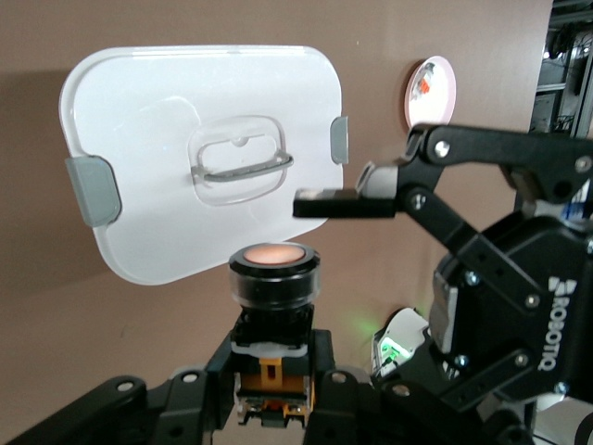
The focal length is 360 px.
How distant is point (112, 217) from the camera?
0.342 m

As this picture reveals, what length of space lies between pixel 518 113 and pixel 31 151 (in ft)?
4.248

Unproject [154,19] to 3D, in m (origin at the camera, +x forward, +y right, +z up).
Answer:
(0.455, -0.185, 0.265)

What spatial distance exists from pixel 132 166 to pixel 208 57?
13.3 centimetres

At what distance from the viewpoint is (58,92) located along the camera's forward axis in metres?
0.415

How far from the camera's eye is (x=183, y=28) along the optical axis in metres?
0.479

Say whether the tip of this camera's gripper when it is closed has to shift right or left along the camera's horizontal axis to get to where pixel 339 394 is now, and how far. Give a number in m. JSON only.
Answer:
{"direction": "right", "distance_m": 0.022}

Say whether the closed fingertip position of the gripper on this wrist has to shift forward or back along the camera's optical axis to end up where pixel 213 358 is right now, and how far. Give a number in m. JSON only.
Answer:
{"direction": "back", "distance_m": 0.030}

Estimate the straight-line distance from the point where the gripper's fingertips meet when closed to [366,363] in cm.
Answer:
89.9

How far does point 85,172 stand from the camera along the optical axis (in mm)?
319

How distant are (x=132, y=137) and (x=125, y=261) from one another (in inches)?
4.86

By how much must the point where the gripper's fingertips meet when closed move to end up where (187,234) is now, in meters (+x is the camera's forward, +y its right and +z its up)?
(0.234, -0.114, 0.054)

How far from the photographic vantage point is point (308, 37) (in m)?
0.601

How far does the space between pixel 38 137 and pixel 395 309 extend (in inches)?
34.81

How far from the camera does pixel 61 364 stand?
19.55 inches

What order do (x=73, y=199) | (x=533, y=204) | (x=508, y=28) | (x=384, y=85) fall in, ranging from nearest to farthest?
(x=533, y=204) → (x=73, y=199) → (x=384, y=85) → (x=508, y=28)

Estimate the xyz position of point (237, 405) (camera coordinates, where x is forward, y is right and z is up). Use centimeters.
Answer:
(13.3, -2.3, -6.7)

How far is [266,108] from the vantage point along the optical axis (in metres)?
0.419

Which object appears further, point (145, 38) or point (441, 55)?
point (441, 55)

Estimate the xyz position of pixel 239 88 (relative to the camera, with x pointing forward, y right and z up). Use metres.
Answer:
(0.392, -0.065, 0.151)

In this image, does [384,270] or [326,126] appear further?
[384,270]

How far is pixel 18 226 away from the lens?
42.6 centimetres

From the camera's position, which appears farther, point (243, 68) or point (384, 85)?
point (384, 85)

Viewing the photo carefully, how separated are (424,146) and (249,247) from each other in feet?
0.262

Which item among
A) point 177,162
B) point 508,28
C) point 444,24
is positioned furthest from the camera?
point 508,28

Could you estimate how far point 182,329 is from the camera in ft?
1.972

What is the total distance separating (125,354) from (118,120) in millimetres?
384
